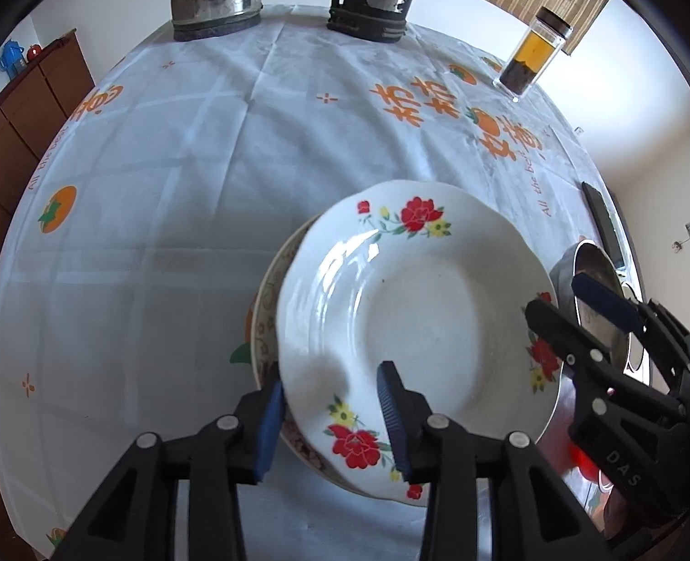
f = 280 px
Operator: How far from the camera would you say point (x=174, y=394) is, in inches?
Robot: 5.3 inches
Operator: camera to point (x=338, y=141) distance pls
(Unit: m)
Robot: 0.222 metres
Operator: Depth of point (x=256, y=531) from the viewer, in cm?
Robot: 11.4 centimetres
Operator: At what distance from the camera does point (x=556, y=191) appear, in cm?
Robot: 28.7 centimetres
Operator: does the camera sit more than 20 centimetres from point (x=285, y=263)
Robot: no
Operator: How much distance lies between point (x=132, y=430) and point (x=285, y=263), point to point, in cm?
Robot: 14.8 centimetres
